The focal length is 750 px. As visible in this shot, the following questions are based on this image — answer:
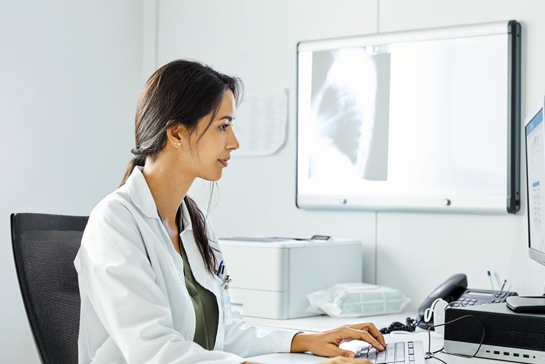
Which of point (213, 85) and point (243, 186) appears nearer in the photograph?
point (213, 85)

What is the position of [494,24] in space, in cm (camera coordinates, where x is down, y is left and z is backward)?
(-49, -69, -230)

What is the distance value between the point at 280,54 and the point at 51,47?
0.91 m

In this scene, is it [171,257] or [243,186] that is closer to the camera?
[171,257]

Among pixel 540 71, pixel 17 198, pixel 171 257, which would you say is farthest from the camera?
pixel 17 198

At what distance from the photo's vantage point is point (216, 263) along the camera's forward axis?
1.81m

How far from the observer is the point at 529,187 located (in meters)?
1.96

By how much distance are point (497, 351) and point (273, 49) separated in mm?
1623

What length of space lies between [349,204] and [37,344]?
4.07ft

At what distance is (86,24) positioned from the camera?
122 inches

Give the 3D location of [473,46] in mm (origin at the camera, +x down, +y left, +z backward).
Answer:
(-427, -636, -2350)

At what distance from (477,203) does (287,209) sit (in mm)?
753

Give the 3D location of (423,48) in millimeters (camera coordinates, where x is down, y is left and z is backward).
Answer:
(-441, -498, -2458)

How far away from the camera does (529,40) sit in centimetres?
226

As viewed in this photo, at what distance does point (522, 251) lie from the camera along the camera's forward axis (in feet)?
7.37

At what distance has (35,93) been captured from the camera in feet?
9.61

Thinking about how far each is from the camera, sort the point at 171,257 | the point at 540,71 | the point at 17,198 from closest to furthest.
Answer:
the point at 171,257 → the point at 540,71 → the point at 17,198

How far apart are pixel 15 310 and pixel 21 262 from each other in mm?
1266

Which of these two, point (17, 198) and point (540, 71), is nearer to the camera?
point (540, 71)

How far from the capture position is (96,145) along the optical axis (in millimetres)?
3160

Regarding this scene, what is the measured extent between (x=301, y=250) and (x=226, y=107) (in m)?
0.74

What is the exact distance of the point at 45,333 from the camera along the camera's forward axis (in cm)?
170

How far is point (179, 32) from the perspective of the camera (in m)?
3.17
